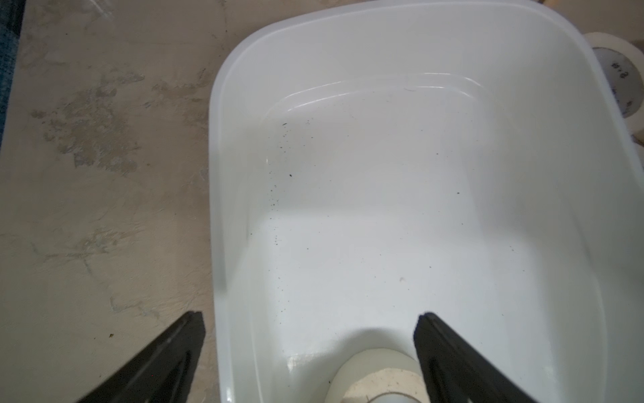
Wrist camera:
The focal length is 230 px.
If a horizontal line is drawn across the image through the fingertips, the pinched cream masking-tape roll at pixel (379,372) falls below it.
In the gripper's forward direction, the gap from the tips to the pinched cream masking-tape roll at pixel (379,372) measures 47 mm.
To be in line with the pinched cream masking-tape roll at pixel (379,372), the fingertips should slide 58 mm right.
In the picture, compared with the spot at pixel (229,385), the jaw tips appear higher.
